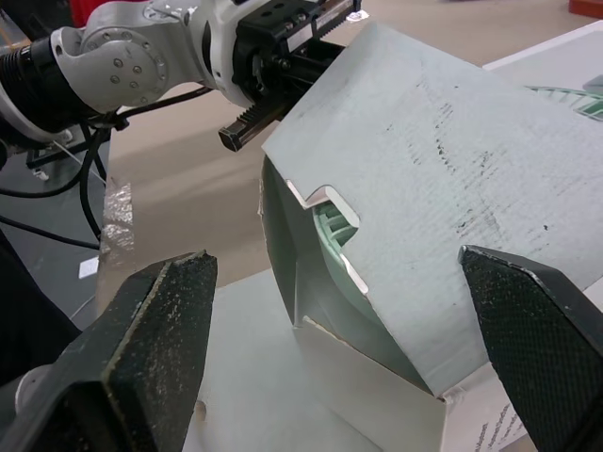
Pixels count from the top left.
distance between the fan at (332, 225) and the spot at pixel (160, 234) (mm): 191
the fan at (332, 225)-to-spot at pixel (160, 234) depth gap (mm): 147
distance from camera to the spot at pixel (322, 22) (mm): 196
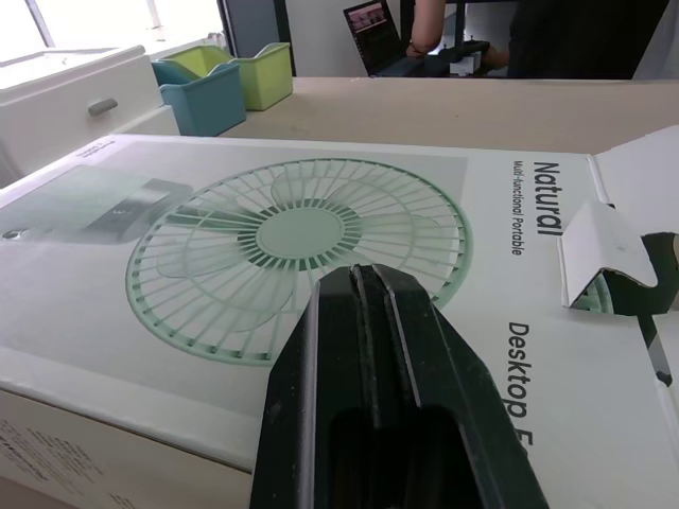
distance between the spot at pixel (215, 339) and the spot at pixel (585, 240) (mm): 101
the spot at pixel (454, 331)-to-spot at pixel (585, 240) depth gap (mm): 35
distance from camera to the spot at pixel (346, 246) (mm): 131
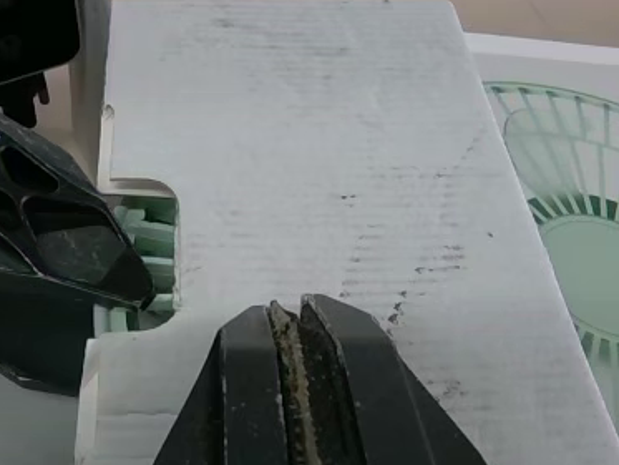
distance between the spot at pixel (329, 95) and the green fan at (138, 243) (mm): 51
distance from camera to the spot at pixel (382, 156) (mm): 129
